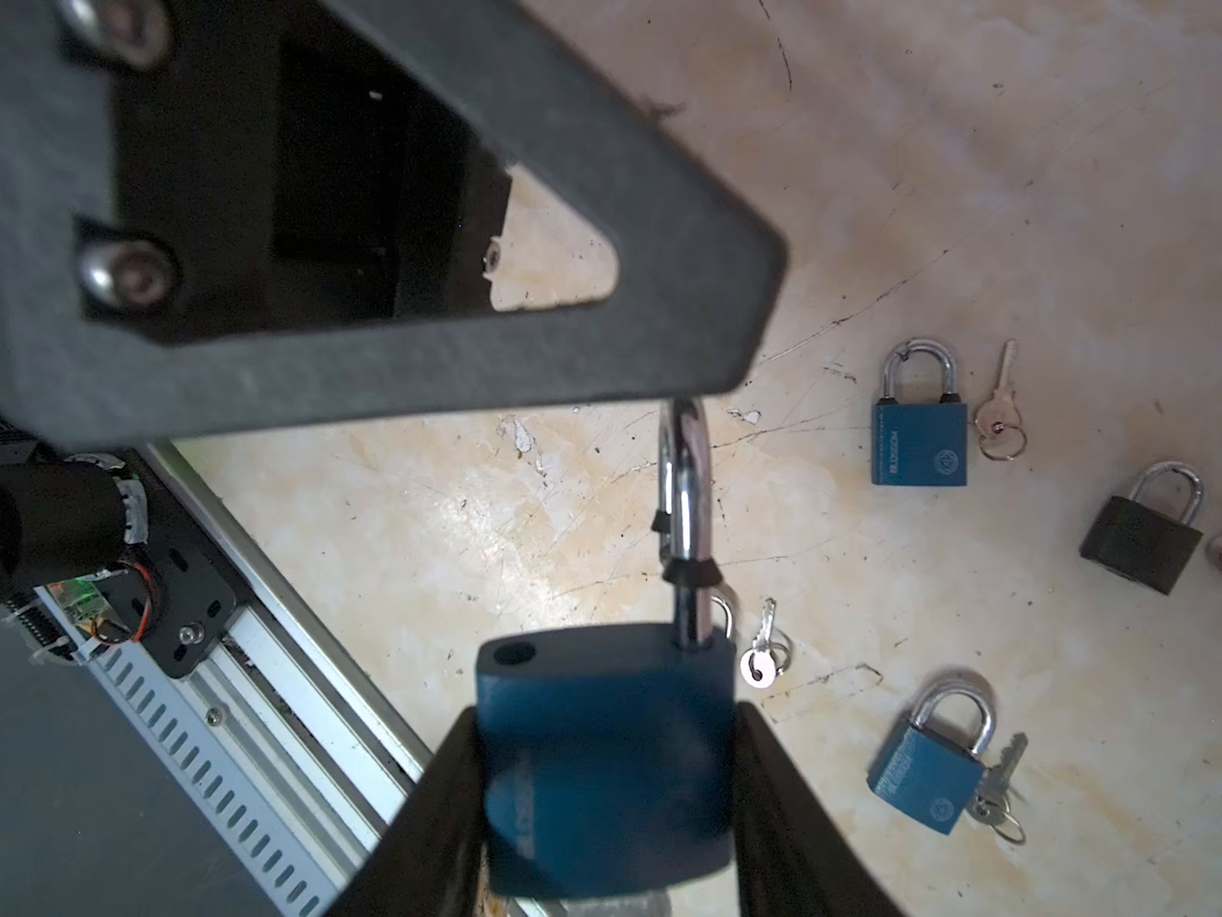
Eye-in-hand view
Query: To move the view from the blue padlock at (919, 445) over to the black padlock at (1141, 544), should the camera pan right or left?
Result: right
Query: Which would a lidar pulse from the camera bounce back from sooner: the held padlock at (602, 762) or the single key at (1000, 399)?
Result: the held padlock
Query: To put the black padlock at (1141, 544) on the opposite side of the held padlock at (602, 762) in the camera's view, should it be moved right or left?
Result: left
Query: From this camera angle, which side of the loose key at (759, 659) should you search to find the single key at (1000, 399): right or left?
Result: right
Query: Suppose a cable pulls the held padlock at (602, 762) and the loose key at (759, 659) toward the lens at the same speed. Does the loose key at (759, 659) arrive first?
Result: no
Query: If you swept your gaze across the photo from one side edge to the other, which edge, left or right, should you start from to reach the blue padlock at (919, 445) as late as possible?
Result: left
